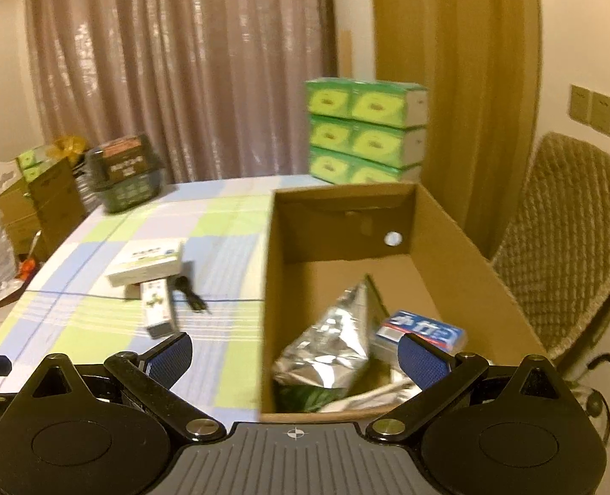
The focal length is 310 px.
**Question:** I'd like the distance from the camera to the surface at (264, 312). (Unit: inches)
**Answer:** 9.9 in

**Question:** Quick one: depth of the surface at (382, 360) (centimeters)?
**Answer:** 30.7 cm

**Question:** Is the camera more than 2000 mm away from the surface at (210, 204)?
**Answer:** No

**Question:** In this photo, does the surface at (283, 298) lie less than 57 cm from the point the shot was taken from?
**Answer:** Yes

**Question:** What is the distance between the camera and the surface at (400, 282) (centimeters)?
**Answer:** 45.9 cm

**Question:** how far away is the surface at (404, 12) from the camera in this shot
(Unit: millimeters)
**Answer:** 583 mm

